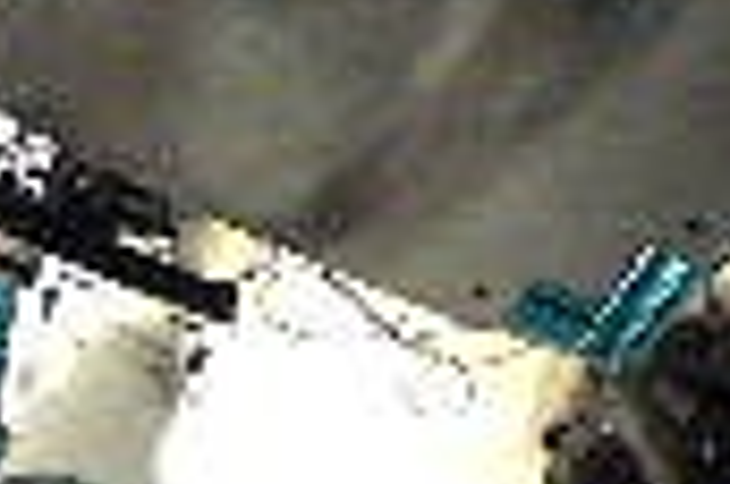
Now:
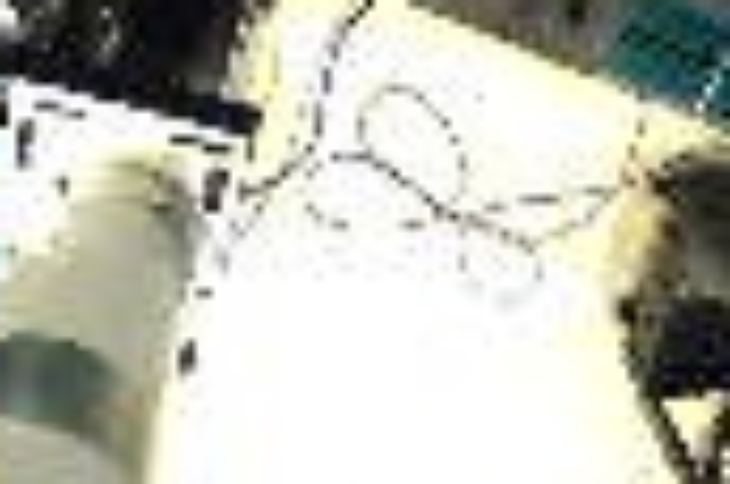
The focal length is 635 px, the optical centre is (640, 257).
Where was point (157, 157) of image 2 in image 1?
[151, 326]
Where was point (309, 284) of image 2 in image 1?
[255, 380]
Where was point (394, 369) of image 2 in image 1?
[326, 469]
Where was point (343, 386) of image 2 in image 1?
[275, 478]
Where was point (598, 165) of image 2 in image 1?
hidden
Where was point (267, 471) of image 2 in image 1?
out of view
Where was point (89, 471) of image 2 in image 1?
out of view
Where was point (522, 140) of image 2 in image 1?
hidden
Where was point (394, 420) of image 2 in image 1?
out of view
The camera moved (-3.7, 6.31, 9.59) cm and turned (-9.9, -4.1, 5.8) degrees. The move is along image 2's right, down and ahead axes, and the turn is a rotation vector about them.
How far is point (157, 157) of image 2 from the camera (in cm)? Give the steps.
Match in image 1: (151, 326)
Lens distortion: too large to triangulate
Depth by eye ≈ 27.1 cm
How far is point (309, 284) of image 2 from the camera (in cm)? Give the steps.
Match in image 1: (255, 380)
Lens distortion: too large to triangulate
Depth by eye ≈ 114.0 cm
